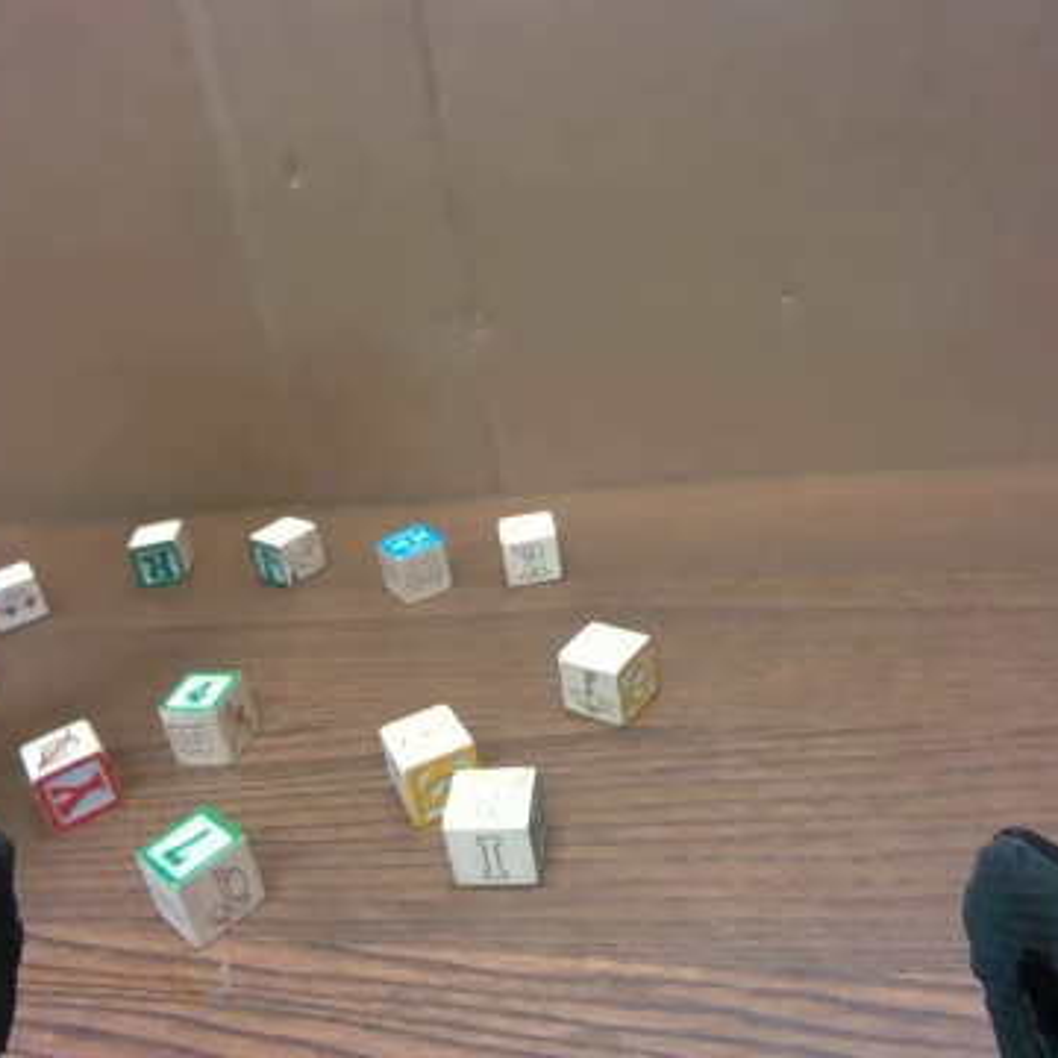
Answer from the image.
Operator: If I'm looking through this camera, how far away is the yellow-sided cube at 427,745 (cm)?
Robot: About 37.0 centimeters.
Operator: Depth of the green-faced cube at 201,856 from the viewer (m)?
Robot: About 0.332 meters.
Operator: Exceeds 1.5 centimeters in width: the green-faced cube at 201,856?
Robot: Yep.
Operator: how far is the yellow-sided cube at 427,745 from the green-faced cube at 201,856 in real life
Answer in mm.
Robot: About 90 millimeters.
